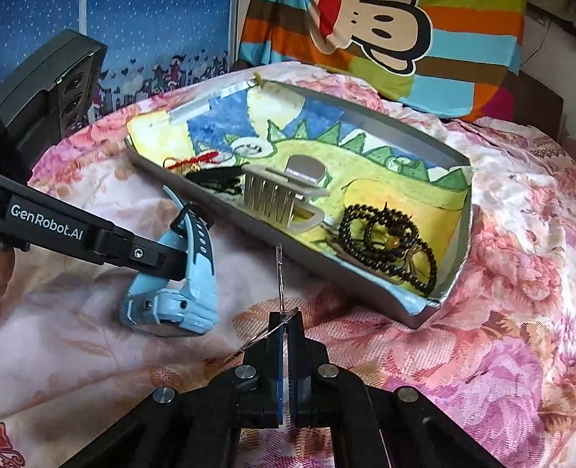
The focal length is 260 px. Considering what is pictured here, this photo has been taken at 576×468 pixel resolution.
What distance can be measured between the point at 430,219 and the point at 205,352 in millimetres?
217

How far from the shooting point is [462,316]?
0.14 m

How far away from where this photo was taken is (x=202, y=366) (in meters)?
0.12

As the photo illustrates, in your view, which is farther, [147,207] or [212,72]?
[212,72]

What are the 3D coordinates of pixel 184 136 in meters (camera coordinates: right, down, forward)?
(-0.127, -0.124, 0.293)

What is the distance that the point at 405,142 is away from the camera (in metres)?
0.30

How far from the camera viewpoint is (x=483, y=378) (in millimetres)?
105

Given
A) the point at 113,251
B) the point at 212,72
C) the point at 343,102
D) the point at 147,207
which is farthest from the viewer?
the point at 212,72

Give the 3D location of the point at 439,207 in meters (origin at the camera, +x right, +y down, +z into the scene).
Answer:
(0.150, -0.028, 0.227)

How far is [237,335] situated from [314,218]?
3.70 inches

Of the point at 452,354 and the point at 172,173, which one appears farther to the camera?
the point at 172,173

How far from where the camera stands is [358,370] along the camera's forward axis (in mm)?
118

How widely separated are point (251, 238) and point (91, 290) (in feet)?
0.43

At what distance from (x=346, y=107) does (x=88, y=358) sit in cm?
39.3

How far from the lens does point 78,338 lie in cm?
10.8

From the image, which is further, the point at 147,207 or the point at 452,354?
the point at 147,207

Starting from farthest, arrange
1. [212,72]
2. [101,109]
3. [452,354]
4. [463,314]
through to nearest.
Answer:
[212,72], [101,109], [463,314], [452,354]

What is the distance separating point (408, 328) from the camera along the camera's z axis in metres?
0.15

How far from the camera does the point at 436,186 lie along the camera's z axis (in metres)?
0.25

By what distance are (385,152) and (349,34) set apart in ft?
3.90

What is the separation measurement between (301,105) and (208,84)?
228mm

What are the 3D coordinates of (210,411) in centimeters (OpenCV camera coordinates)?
(-2.1, 4.8, 5.7)

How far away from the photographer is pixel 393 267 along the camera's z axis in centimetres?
15.1
